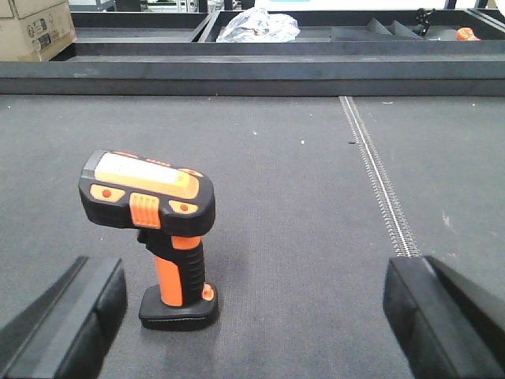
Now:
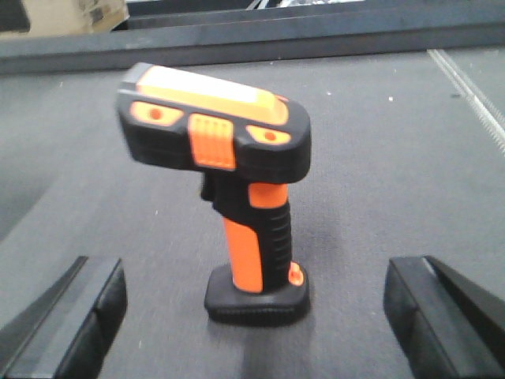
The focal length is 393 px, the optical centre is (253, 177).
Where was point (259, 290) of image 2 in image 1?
[180, 304]
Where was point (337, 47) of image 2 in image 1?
[265, 90]
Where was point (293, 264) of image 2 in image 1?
[206, 285]
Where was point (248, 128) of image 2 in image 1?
[169, 202]
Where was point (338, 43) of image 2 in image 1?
[266, 86]
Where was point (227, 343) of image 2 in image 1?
[155, 344]
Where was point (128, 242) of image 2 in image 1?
hidden
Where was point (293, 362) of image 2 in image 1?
[202, 355]
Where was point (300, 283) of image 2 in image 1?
[210, 298]
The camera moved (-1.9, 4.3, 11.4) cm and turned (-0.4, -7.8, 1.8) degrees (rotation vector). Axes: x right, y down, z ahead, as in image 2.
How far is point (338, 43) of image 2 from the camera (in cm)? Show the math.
Match in image 1: (266, 86)
Lens distortion: small
With the camera's turn undone = (266, 86) rotated by (0.4, 7.8, -1.8) degrees = (317, 81)
Parallax in y = 81 - 43 = 38 px
Pixels from centre = 81 - 177 = -96 px
Depth = (focal length * move down - pixels from centre * move ahead) / parallax = (393 * 4.3 - (-96) * 11.4) / 38 = (1689.9 - (-1094.4)) / 38 = 2784.3 / 38 = 73.3 cm
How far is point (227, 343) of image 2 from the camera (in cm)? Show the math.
Match in image 1: (155, 344)
Lens distortion: small
With the camera's turn undone = (155, 344) rotated by (0.4, 7.8, -1.8) degrees = (216, 339)
Parallax in x = 216 - 227 = -11 px
Pixels from centre = 216 - 253 = -37 px
Depth = (focal length * move right - pixels from centre * move ahead) / parallax = (393 * (-1.9) - (-37) * 11.4) / (-11) = (-746.7 - (-421.8)) / (-11) = -324.9 / (-11) = 29.5 cm
